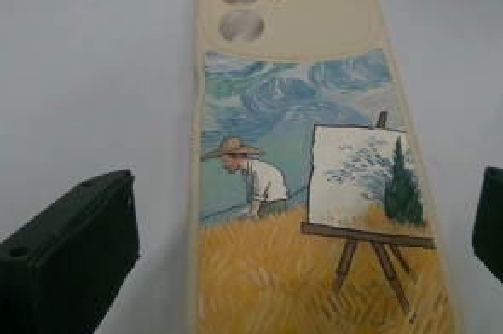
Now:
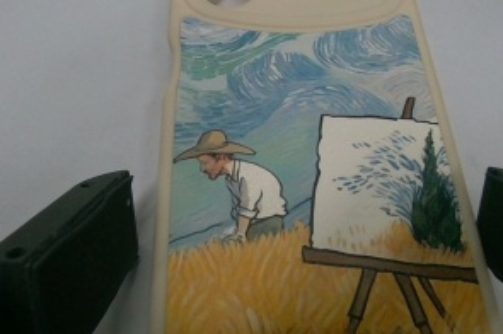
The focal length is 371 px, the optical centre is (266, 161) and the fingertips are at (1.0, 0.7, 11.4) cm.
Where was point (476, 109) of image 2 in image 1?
[438, 122]
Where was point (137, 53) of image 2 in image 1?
[167, 78]
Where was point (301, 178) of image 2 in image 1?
[299, 172]
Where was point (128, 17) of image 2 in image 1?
[159, 51]
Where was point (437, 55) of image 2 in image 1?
[405, 79]
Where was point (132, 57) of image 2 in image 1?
[162, 81]
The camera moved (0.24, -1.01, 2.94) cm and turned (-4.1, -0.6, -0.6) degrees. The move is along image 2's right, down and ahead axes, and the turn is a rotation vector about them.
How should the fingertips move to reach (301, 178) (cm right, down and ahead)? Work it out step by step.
Match in image 1: (299, 172)
Lens distortion: small
With the camera's turn undone = (299, 172) rotated by (4.1, 0.6, 0.6) degrees = (303, 146)
Parallax in y = 146 − 178 = -32 px
Pixels from centre = 146 − 161 = -15 px
Depth = (focal length × move down − pixels from centre × move ahead) ÷ parallax = (371 × (-1.01) − (-15) × 2.94) ÷ (-32) = (-374.71 − (-44.1)) ÷ (-32) = -330.61 ÷ (-32) = 10.3 cm
Right of the camera = (x − centre x) × depth ÷ focal length = (301 − 266) × 10.3 ÷ 371 = 1.0 cm
Down from the camera = (y − centre y) × depth ÷ focal length = (178 − 161) × 10.3 ÷ 371 = 0.5 cm
From the fingertips = (right, down, depth) − fingertips = (1.0, 0.5, 10.3) − (1.0, 0.7, 11.4) = (0.0, -0.2, -1.1) cm
Between the fingers? yes
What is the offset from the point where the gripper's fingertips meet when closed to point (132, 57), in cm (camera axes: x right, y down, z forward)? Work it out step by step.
Match in image 1: (162, 81)
Lens distortion: small
With the camera's turn undone = (162, 81) rotated by (4.1, 0.6, 0.6) degrees = (165, 52)
Parallax in x = 165 − 132 = 33 px
Pixels from centre = 165 − 266 = -101 px
Depth = (focal length × move right − pixels from centre × move ahead) ÷ parallax = (371 × 0.24 − (-101) × 2.94) ÷ 33 = (89.04 − (-296.94)) ÷ 33 = 385.98 ÷ 33 = 11.7 cm
Right of the camera = (x − centre x) × depth ÷ focal length = (132 − 266) × 11.7 ÷ 371 = -4.2 cm
Down from the camera = (y − centre y) × depth ÷ focal length = (57 − 161) × 11.7 ÷ 371 = -3.3 cm
From the fingertips = (right, down, depth) − fingertips = (-4.2, -3.3, 11.7) − (1.0, 0.7, 11.4) = (-5.2, -4.0, 0.3) cm
Between the fingers? no
